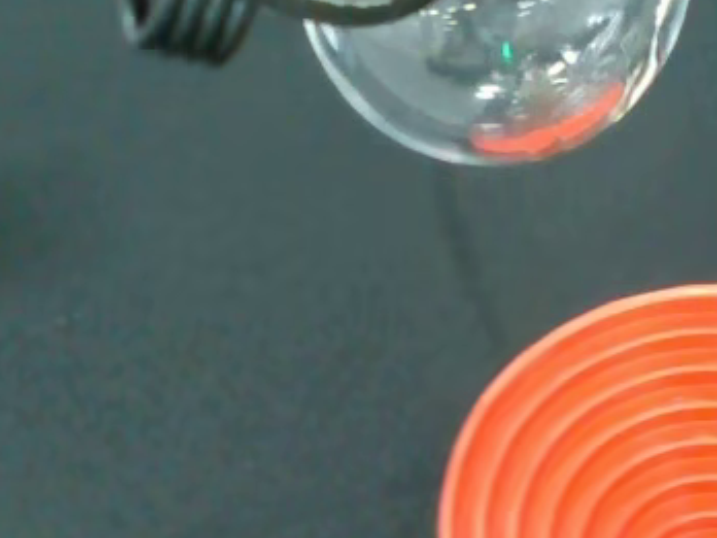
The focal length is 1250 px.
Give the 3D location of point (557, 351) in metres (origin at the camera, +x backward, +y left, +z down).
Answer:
(-0.239, -0.038, 0.016)

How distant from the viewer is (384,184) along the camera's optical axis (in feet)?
1.145

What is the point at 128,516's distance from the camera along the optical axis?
0.291m

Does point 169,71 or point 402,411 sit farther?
point 169,71

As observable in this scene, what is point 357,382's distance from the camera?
30.5cm

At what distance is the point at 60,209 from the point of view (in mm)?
367

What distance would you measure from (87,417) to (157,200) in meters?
0.075

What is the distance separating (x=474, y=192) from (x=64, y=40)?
16.1 cm

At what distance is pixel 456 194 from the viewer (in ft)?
1.119

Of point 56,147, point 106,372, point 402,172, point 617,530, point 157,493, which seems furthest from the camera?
point 56,147

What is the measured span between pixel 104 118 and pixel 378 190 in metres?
0.097

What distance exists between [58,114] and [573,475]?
0.744 feet

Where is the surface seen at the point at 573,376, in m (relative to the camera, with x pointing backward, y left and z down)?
(-0.239, -0.041, 0.021)

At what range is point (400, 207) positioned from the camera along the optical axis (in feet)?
1.123

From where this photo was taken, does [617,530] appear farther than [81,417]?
No

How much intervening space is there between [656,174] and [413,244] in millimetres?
68

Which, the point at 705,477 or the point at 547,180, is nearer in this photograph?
the point at 705,477

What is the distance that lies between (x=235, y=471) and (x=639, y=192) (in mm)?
128

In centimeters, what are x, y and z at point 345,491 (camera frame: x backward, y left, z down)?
(-28.4, 0.3, 5.0)

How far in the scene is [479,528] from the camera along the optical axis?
0.221 m

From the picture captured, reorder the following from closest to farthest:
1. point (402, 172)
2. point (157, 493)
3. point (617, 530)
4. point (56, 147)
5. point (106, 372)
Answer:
point (617, 530) → point (157, 493) → point (106, 372) → point (402, 172) → point (56, 147)

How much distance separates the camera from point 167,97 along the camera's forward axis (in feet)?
1.287

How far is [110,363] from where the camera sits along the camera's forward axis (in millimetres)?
324
